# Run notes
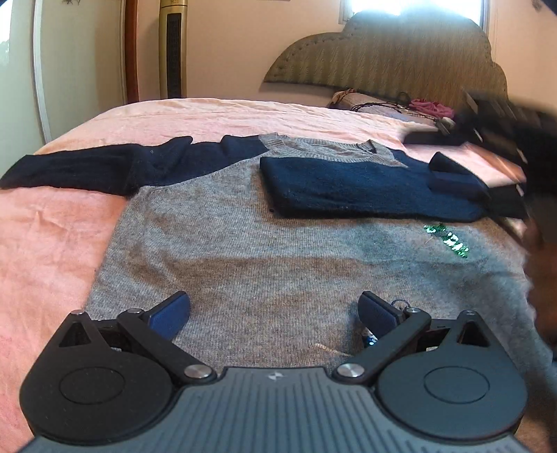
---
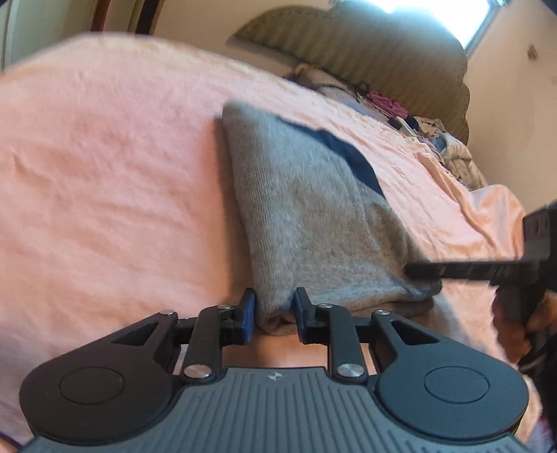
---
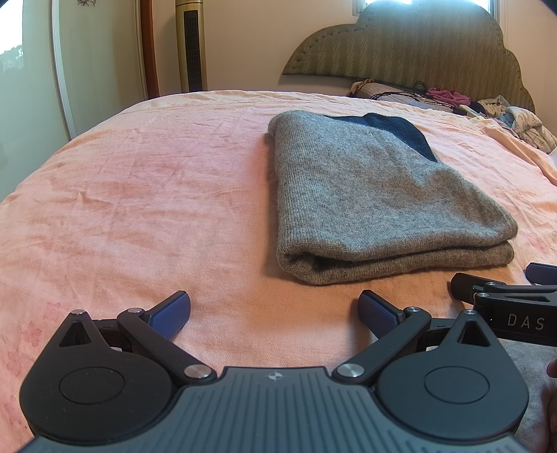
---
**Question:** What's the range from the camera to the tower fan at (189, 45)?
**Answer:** 920 mm

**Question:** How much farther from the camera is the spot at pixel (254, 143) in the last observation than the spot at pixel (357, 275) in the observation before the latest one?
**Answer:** 130 mm

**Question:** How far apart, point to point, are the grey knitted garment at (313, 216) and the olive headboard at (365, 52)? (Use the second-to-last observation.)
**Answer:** 1476 mm

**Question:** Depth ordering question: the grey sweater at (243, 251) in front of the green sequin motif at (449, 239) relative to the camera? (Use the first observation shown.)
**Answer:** yes

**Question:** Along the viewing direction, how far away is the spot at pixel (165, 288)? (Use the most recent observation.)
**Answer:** 148 mm

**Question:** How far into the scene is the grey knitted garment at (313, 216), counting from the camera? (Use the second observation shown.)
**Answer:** 204 mm

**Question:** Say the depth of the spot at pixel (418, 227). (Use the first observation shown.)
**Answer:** 218 mm

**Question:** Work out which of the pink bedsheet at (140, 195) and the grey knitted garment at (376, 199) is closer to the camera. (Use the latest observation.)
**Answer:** the grey knitted garment

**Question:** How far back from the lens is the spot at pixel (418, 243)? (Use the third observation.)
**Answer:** 149 mm

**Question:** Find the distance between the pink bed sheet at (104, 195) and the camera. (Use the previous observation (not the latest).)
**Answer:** 165 mm

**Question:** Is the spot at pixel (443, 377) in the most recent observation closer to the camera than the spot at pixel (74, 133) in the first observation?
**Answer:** yes

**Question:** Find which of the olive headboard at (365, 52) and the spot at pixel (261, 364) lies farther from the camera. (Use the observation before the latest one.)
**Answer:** the olive headboard at (365, 52)

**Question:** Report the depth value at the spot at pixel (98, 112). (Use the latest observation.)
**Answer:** 794 mm

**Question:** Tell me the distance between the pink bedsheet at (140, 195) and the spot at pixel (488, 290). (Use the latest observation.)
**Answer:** 283 mm

